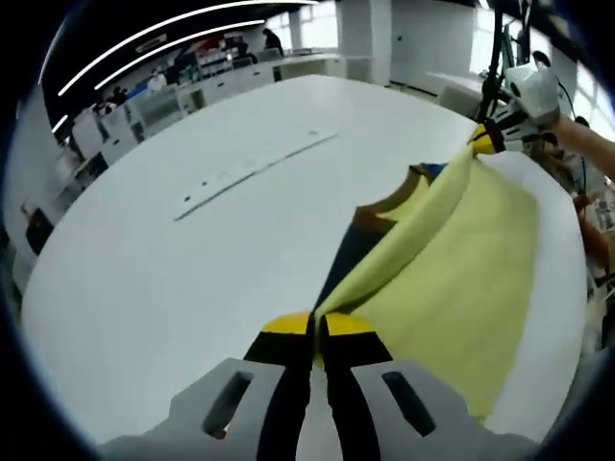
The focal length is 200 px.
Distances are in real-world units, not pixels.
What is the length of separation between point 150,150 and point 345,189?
0.56m

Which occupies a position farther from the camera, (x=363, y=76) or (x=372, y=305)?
(x=363, y=76)

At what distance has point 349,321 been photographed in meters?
0.10

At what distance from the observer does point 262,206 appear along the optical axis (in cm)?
22.3

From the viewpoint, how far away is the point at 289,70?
2523 mm

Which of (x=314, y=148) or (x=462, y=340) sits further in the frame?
(x=314, y=148)

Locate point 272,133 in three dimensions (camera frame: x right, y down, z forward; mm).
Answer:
(-80, -170, 345)

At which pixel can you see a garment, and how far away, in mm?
[370, 226], 189 mm

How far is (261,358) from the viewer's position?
0.218 ft

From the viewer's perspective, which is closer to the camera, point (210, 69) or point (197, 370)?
point (197, 370)

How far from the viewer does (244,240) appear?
0.20m

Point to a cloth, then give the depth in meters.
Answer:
(461,279), 0.140 meters

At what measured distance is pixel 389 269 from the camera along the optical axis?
5.98 inches

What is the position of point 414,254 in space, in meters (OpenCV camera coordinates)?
(0.087, 0.025, 0.163)

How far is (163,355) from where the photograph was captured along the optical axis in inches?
4.56

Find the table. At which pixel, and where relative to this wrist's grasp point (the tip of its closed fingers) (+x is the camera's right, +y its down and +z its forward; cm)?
(173, 279), offset (-14.3, 0.4, 4.3)

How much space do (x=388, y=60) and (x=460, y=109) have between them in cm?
265.0

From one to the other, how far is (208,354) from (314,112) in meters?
0.46

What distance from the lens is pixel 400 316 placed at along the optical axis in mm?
130

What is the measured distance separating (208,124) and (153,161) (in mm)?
179
